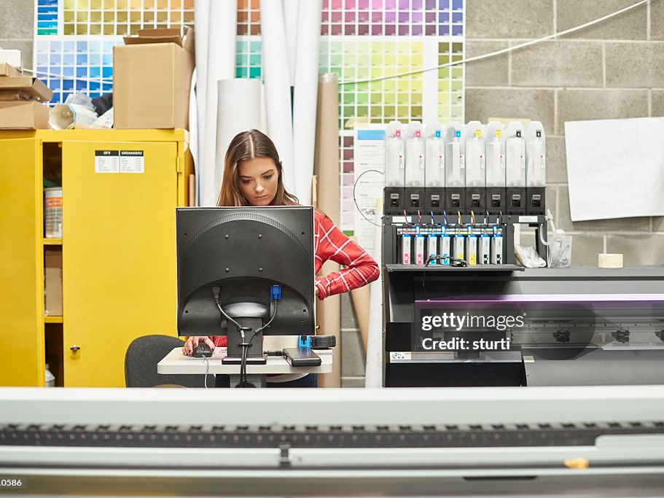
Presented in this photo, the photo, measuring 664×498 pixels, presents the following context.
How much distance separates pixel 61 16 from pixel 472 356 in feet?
9.93

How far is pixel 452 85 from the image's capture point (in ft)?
12.6

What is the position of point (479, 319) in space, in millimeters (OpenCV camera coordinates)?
(577, 277, 2588)

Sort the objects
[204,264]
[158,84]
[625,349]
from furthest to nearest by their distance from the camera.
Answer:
1. [158,84]
2. [625,349]
3. [204,264]

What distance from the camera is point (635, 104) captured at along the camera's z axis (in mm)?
3829

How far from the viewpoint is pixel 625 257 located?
12.6 feet

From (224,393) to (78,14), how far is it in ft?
12.0

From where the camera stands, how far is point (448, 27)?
12.6 ft

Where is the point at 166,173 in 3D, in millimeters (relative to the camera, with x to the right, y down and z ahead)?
(-824, -378, 3307)

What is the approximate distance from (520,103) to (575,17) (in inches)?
23.1

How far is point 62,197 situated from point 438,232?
6.15 feet

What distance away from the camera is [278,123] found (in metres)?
3.48

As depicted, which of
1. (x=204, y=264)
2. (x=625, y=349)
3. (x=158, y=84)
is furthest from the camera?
(x=158, y=84)

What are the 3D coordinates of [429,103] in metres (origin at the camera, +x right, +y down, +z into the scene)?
(0.57, -0.84, 3.83)

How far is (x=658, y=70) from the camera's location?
3811mm

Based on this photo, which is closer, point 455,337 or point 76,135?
point 455,337

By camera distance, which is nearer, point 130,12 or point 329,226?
point 329,226

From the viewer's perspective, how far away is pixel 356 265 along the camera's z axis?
265 cm

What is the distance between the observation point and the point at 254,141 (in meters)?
2.55

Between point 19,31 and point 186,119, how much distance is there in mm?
1203

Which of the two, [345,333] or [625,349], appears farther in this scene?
[345,333]

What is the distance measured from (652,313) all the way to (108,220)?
2.50m

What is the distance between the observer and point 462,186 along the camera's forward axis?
9.61 ft
